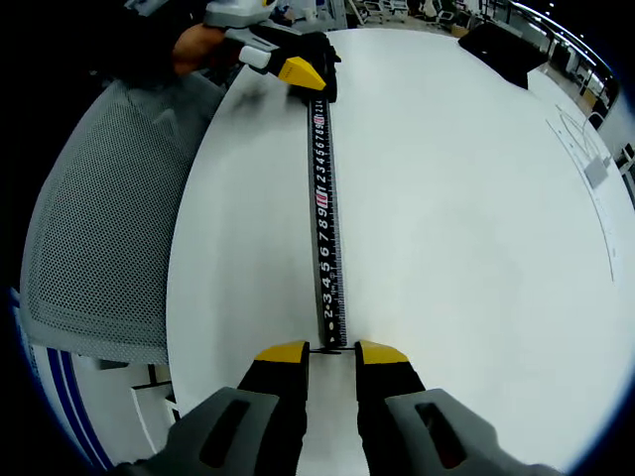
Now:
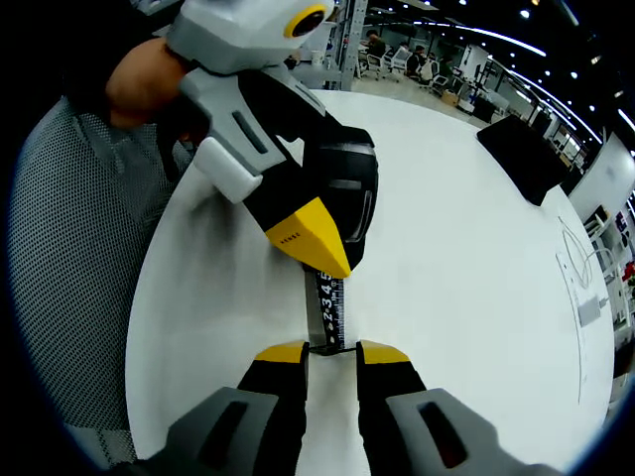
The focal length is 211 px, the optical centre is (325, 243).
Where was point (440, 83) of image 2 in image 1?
[446, 18]
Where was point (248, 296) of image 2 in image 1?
[275, 123]
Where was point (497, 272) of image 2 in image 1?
[464, 105]
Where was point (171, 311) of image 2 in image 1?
[225, 148]
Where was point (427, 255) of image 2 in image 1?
[393, 92]
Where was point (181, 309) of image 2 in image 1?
[232, 145]
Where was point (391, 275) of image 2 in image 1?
[365, 100]
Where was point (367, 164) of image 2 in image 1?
[323, 40]
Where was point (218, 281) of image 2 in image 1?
[257, 124]
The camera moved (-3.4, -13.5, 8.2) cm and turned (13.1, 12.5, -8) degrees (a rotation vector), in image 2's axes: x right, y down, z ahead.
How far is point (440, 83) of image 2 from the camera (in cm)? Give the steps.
Same point in image 1: (446, 18)
Lens distortion: too large to triangulate
Depth by eye: about 319.8 cm
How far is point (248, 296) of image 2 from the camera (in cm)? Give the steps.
Same point in image 1: (275, 123)
Lens distortion: too large to triangulate
Depth by eye: about 13.8 cm
